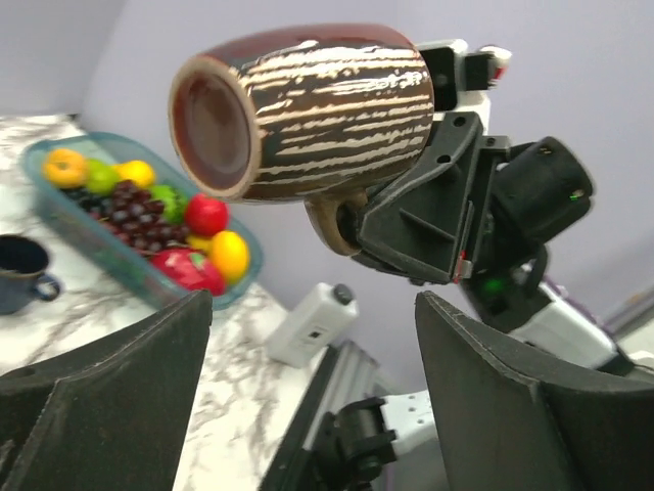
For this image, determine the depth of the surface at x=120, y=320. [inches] That's 21.8 inches.
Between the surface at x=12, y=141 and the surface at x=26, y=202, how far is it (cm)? Best guess: 14.7 centimetres.
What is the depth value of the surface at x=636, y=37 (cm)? I'd estimate 54.9 centimetres.
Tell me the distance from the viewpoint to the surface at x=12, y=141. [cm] Somewhere near 65.8 centimetres.
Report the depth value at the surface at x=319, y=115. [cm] Around 11.9 centimetres.
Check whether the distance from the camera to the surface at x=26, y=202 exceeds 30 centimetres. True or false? true
